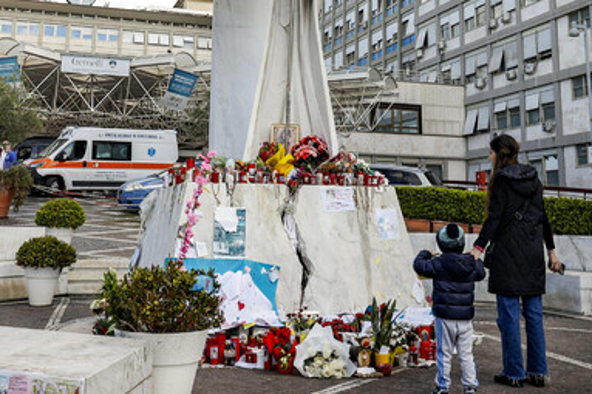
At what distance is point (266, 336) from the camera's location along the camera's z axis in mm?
5780

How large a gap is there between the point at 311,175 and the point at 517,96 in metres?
30.2

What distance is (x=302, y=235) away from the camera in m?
6.64

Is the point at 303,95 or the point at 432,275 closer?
the point at 432,275

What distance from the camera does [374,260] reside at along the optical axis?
684cm

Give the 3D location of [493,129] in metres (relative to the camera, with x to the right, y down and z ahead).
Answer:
(11.17, -3.89, 35.91)

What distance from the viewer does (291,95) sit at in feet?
25.5

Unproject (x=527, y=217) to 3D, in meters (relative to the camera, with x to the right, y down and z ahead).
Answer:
(1.93, 0.16, 5.36)

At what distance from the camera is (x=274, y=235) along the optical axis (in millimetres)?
6527

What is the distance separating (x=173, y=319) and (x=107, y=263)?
697 cm

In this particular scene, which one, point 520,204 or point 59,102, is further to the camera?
point 59,102

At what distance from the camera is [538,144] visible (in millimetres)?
32687

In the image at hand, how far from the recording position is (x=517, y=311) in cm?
535

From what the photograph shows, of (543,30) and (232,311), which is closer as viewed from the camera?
(232,311)

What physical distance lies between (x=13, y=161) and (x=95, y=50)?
37.6 meters

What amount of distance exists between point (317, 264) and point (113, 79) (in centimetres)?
3257

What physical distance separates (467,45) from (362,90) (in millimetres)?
10918

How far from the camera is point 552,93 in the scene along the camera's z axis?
3179 cm

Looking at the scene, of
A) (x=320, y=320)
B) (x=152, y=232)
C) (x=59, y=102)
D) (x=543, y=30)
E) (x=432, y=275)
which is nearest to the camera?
(x=432, y=275)

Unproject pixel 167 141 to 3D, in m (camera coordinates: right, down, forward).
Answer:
(-5.23, -2.30, 25.78)

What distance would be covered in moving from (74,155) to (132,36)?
1476 inches

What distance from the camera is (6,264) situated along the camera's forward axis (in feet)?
29.9

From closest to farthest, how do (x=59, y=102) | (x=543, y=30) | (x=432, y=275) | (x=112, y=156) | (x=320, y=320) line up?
1. (x=432, y=275)
2. (x=320, y=320)
3. (x=112, y=156)
4. (x=543, y=30)
5. (x=59, y=102)
